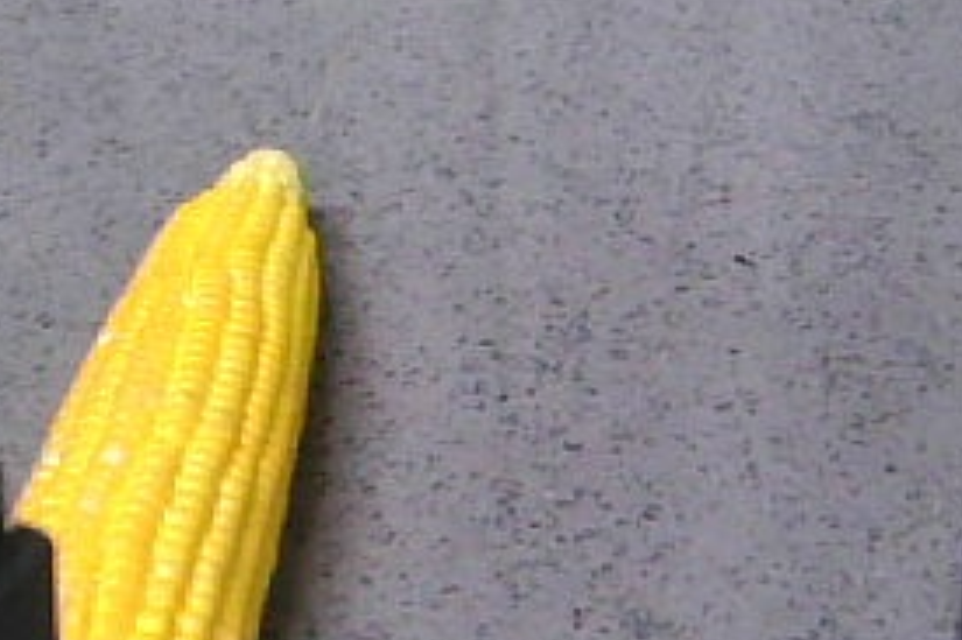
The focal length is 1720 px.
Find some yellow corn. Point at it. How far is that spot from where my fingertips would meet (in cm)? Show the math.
Where the fingertips would meet: at (513, 568), depth ~ 11.7 cm
Yellow corn: at (155, 494), depth ~ 32.1 cm
Ahead = object depth - fingertip depth = 32.1 - 11.7 = 20.4 cm
Right of the fingertips ~ -6.1 cm
Down from the fingertips ~ 4.2 cm
Distance = sqrt(ahead**2 + right**2 + down**2) = sqrt(20.4**2 + (-6.1)**2 + 4.2**2) = 21.7 cm
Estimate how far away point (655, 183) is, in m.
0.468
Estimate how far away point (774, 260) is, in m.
0.439
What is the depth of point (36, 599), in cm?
11.3
